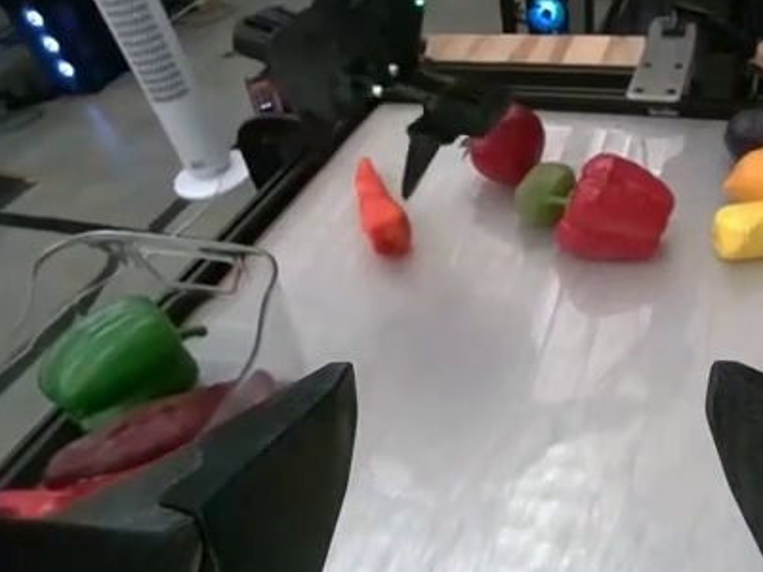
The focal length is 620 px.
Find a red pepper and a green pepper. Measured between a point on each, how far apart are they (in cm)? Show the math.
Red pepper: at (618, 206), depth ≈ 42.1 cm
Green pepper: at (119, 363), depth ≈ 35.4 cm
Gap across the image ≈ 31.9 cm
Depth gap = 42.1 − 35.4 = 6.7 cm
Distance = √(gap across the image² + depth gap²) = √(31.9² + 6.7²) = 32.6 cm
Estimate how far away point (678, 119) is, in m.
0.59
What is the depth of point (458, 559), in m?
0.32
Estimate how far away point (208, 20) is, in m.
3.81
